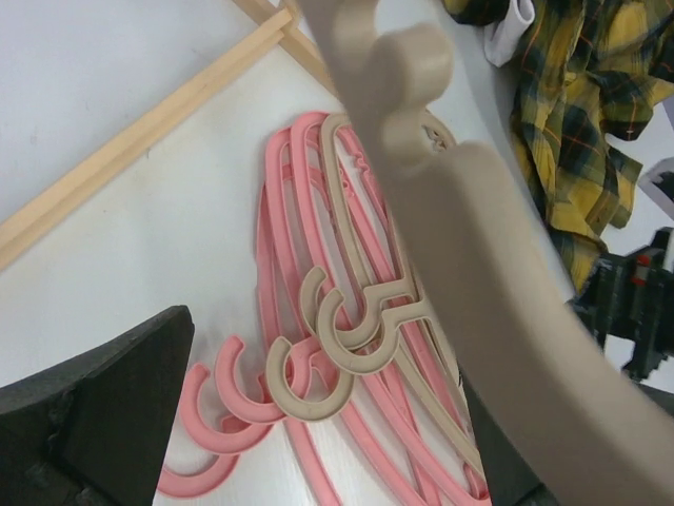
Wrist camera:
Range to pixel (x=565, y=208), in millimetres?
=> About 554 mm
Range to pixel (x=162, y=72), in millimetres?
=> About 422 mm
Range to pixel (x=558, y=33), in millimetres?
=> About 504 mm
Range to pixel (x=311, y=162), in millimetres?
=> About 450 mm
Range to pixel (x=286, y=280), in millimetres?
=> About 397 mm
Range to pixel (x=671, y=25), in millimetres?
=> About 586 mm
